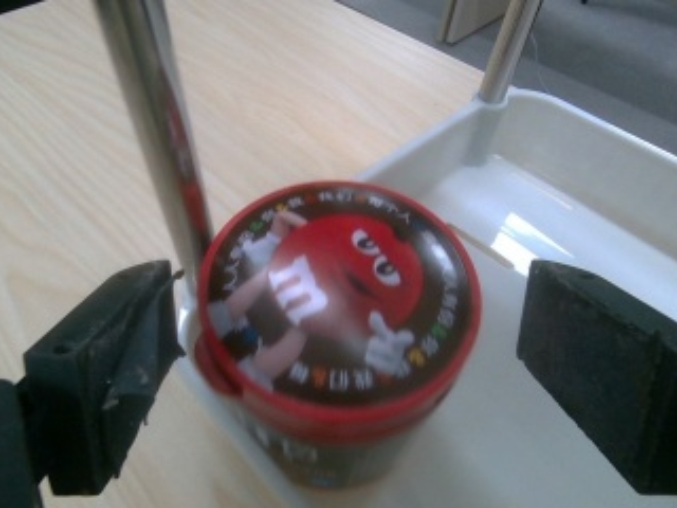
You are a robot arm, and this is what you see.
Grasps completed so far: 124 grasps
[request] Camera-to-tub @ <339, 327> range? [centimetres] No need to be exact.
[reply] 10
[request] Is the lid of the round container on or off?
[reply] The lid is on and the container is shut.
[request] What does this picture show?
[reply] A round M&M's container with a red lid sits between two dark gripper fingers, at the edge of a white tray with metal posts on a wooden surface.
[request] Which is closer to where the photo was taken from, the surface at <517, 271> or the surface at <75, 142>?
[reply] surface at <517, 271>
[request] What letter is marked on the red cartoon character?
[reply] A white letter m
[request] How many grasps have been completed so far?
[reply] 124 grasps
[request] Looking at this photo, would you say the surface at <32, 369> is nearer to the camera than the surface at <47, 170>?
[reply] yes
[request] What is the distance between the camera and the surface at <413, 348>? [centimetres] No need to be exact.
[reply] 10
